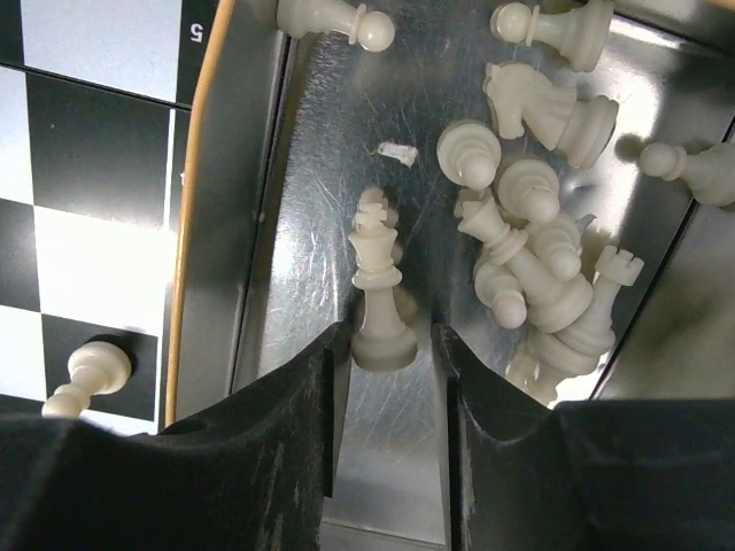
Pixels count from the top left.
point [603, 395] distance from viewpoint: 155 millimeters
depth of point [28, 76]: 117 millimeters
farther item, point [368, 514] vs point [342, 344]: Point [368, 514]
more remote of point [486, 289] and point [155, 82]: Point [486, 289]
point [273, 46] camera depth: 115 millimeters
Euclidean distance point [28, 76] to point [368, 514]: 172 millimeters
